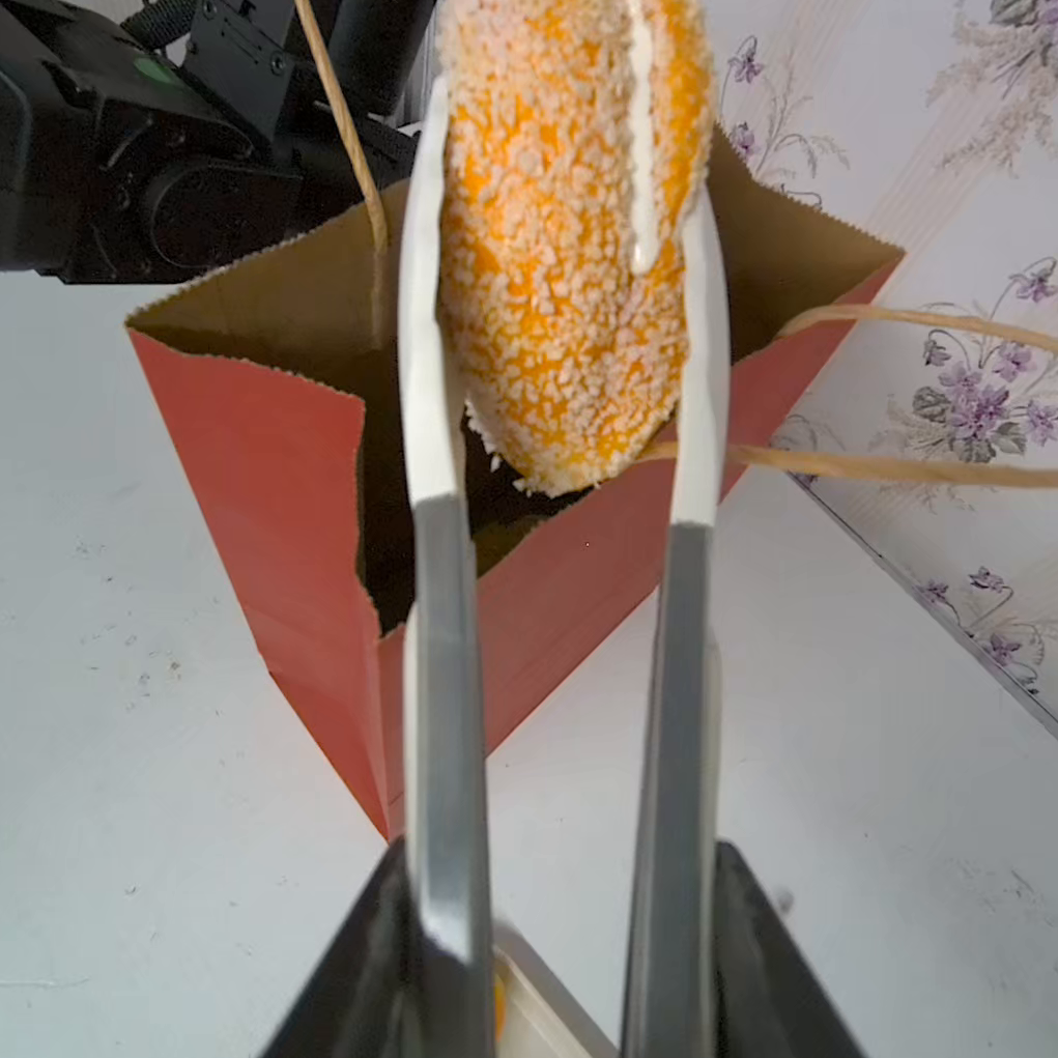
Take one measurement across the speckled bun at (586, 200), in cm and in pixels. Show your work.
Real size ≈ 4.1 cm
Edges: (444, 202), (689, 200)
Size in the image = √((689 − 444)² + (202 − 200)²) = 245 px
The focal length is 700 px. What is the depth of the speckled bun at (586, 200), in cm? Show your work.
Distance = focal length × real size ÷ size in the image = 700 × 4.1 ÷ 245 = 11.7 cm
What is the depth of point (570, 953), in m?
0.347
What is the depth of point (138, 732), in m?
0.354
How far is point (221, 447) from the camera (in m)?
0.156
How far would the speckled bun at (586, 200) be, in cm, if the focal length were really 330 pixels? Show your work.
Distance = focal length × real size ÷ size in the image = 330 × 4.1 ÷ 245 = 5.5 cm
